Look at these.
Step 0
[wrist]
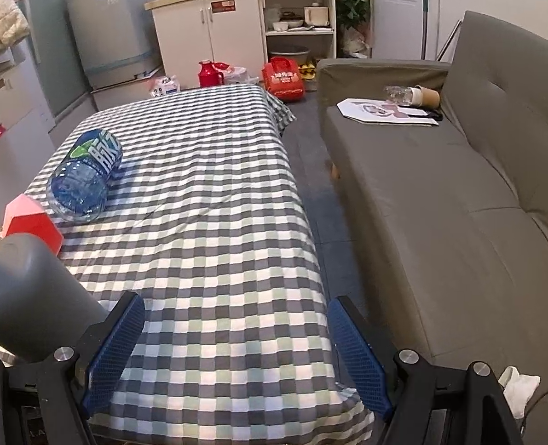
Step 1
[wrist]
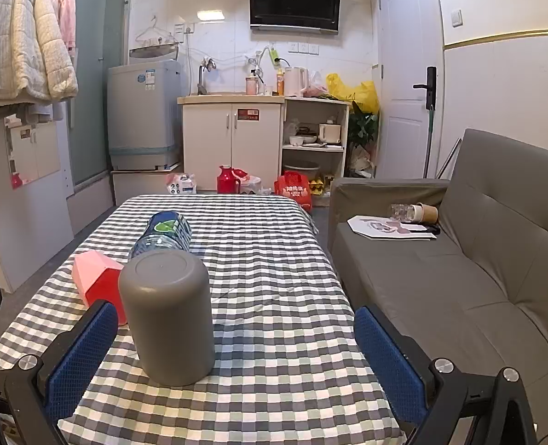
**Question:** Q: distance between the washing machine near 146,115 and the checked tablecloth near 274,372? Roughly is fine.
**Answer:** approximately 1962 millimetres

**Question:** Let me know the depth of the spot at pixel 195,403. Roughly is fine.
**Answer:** approximately 188 millimetres

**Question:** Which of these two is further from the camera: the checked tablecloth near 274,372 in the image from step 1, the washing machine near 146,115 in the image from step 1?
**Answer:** the washing machine

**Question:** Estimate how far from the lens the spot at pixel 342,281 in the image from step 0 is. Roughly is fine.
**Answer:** approximately 786 millimetres

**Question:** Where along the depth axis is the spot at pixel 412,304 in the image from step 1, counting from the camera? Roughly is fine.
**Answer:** approximately 639 millimetres

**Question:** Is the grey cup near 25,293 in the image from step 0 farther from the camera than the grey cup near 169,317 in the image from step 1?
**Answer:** no

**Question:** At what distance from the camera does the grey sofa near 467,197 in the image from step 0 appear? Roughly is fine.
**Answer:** approximately 576 millimetres

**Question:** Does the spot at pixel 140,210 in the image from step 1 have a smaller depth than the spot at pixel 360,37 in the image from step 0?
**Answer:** yes

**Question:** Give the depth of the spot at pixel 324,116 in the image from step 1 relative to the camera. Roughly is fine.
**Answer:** approximately 2121 millimetres

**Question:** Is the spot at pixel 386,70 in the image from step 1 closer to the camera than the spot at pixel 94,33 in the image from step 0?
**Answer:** no

